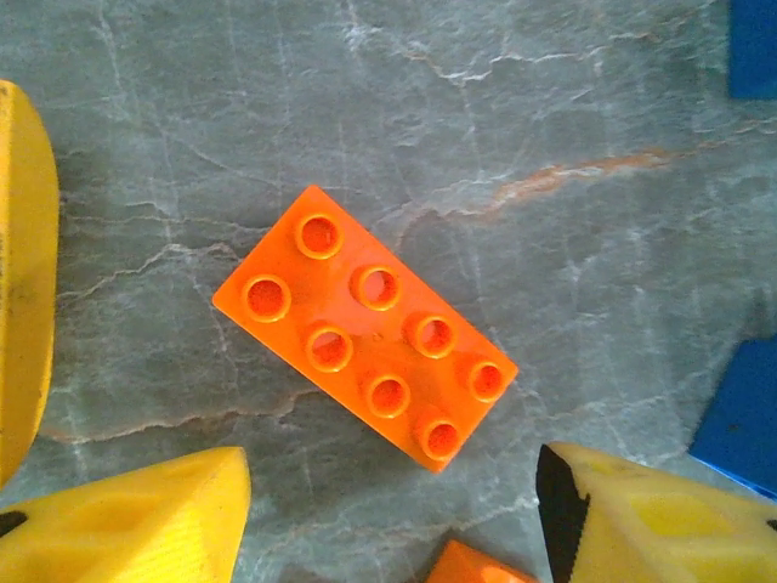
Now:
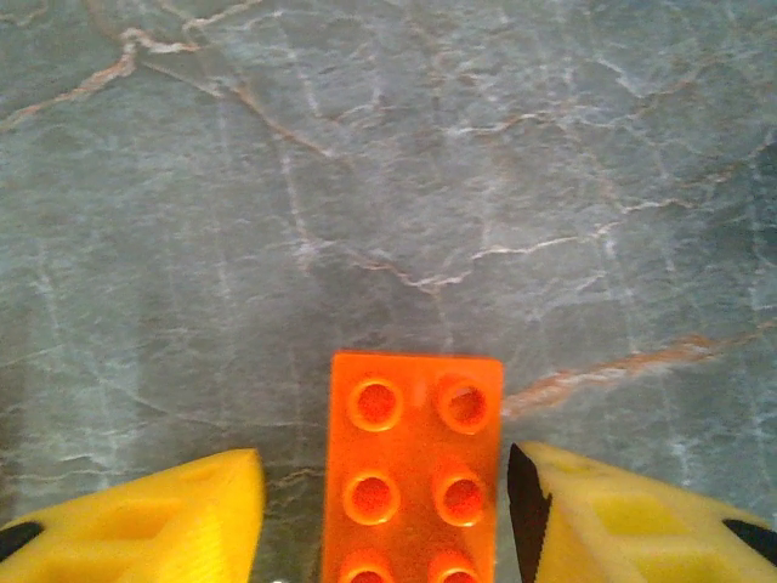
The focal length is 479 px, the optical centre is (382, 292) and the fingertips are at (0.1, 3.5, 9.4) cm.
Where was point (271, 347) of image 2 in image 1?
[322, 118]
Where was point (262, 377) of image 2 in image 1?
[314, 143]
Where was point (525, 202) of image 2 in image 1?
[537, 17]
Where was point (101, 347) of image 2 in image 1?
[163, 101]
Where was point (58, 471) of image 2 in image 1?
[122, 216]
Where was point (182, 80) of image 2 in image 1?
out of view
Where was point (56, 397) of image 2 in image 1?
[119, 145]
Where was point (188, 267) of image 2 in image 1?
[249, 34]
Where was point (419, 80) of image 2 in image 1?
out of view
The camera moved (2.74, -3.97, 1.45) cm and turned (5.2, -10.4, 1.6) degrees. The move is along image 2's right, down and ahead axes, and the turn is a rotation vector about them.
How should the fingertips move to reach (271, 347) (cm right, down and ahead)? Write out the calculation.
Same point in image 1: (322, 118)
Lens distortion: small
With the camera's turn undone = (322, 118) rotated by (-5.2, 10.4, -1.6) degrees = (406, 167)
Disparity in y = 167 − 347 = -180 px
Pixels from centre = 167 − 292 = -125 px
Depth = (focal length × move down − pixels from centre × move ahead) ÷ disparity = (479 × (-3.97) − (-125) × 1.45) ÷ (-180) = (-1901.63 − (-181.25)) ÷ (-180) = -1720.38 ÷ (-180) = 9.6 cm
Right of the camera = (x − centre x) × depth ÷ focal length = (271 − 382) × 9.6 ÷ 479 = -2.2 cm
Down from the camera = (y − centre y) × depth ÷ focal length = (347 − 292) × 9.6 ÷ 479 = 1.1 cm
From the fingertips = (right, down, depth) − fingertips = (-2.2, 1.1, 9.6) − (0.1, 3.5, 9.4) = (-2.3, -2.4, 0.2) cm
Between the fingers? no
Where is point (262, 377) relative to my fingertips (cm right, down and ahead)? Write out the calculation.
Same point in image 1: (314, 143)
Lens distortion: small
With the camera's turn undone = (314, 143) rotated by (-5.2, 10.4, -1.6) degrees = (399, 191)
Disparity in y = 191 − 377 = -186 px
Pixels from centre = 191 − 292 = -101 px
Depth = (focal length × move down − pixels from centre × move ahead) ÷ disparity = (479 × (-3.97) − (-101) × 1.45) ÷ (-186) = (-1901.63 − (-146.45)) ÷ (-186) = -1755.18 ÷ (-186) = 9.4 cm
Right of the camera = (x − centre x) × depth ÷ focal length = (262 − 382) × 9.4 ÷ 479 = -2.4 cm
Down from the camera = (y − centre y) × depth ÷ focal length = (377 − 292) × 9.4 ÷ 479 = 1.7 cm
From the fingertips = (right, down, depth) − fingertips = (-2.4, 1.7, 9.4) − (0.1, 3.5, 9.4) = (-2.5, -1.8, 0.0) cm
Between the fingers? maybe
